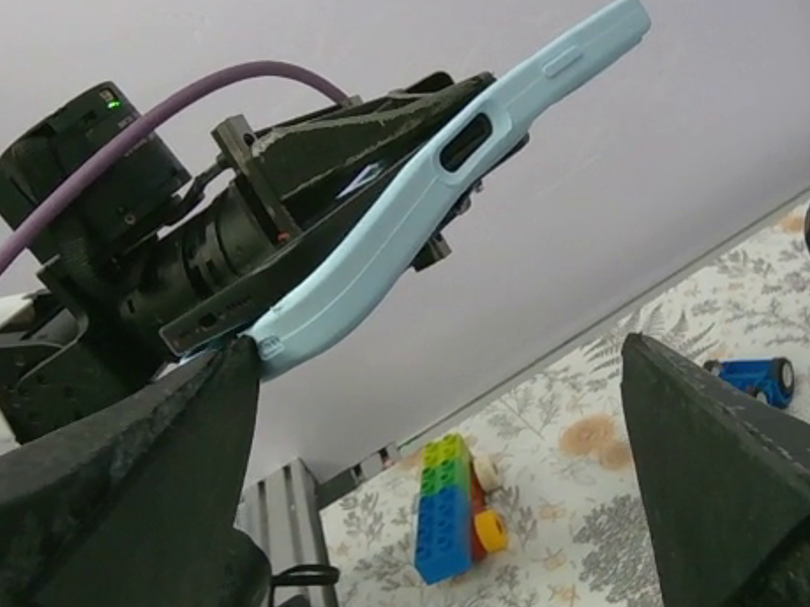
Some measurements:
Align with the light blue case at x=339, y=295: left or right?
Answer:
left
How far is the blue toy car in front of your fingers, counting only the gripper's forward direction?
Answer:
0.189 m
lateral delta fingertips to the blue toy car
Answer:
right 0.216 m
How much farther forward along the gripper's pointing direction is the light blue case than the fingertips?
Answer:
0.023 m
